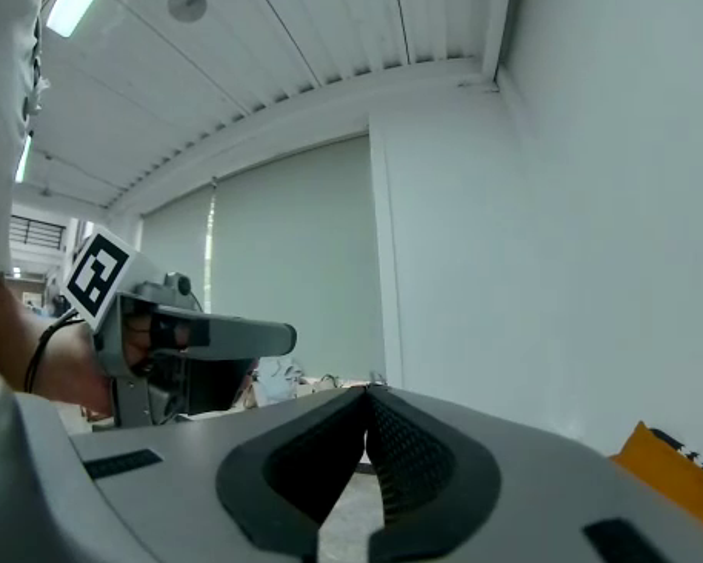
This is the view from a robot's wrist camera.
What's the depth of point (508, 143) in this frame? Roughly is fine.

Looks like 1.22 m.

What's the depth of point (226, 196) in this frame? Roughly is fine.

Looks like 2.06 m.

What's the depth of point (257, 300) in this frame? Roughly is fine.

Looks like 1.83 m.

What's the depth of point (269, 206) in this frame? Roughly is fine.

Looks like 1.88 m.

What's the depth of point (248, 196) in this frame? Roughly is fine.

Looks like 1.97 m.

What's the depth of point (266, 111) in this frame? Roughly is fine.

Looks like 1.69 m.

